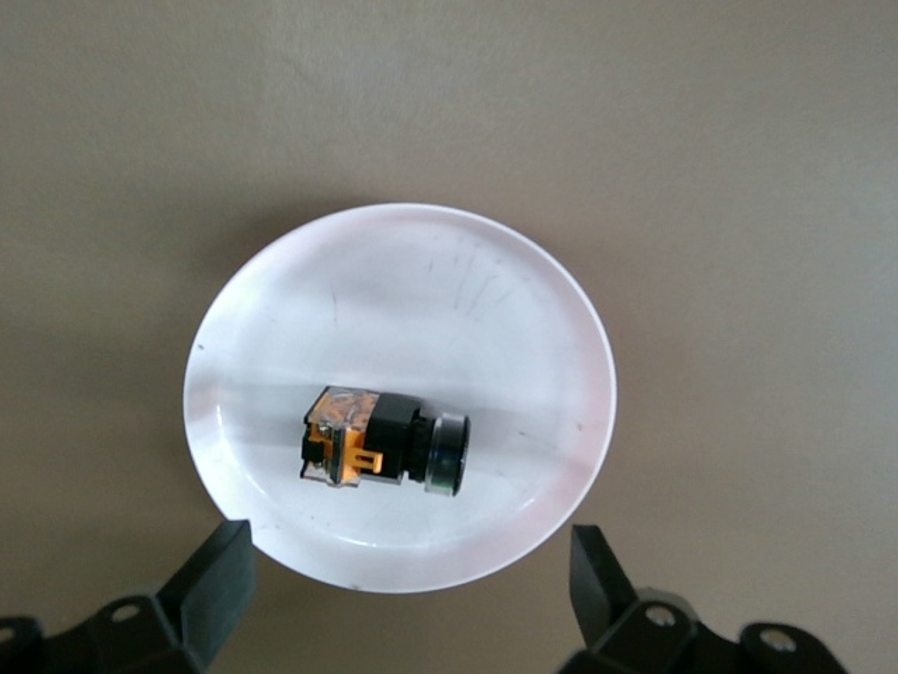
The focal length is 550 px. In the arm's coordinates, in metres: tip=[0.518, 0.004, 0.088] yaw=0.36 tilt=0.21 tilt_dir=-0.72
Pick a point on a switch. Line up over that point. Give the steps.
Switch: at (382, 443)
Spot straight below the gripper: (409, 444)
Gap right in the picture ≈ -0.011 m
Gap up in the picture ≈ 0.002 m
Picture right, in the arm's axes = (cos(yaw), sin(yaw)) = (cos(0.36), sin(0.36)) = (0.936, 0.352)
Picture up, in the arm's axes = (-sin(yaw), cos(yaw)) = (-0.352, 0.936)
Move = gap right · picture right + gap up · picture up = -0.011 · (0.936, 0.352) + 0.002 · (-0.352, 0.936) = (-0.011, -0.002) m
Goal = tip + move = (0.518, 0.004) + (-0.011, -0.002) = (0.507, 0.002) m
Distance to move = √((-0.011)² + (-0.002)²) = 0.011 m
Lined up to begin with (within 0.02 m)? 0.011 < 0.02, so yes
